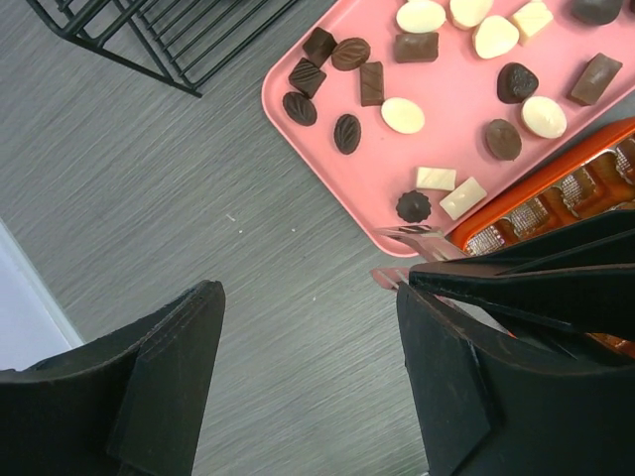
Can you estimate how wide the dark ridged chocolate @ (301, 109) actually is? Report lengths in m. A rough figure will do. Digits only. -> 0.02
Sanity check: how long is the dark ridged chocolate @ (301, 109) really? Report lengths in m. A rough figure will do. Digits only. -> 0.04
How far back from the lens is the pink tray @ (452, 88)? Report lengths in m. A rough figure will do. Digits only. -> 0.34
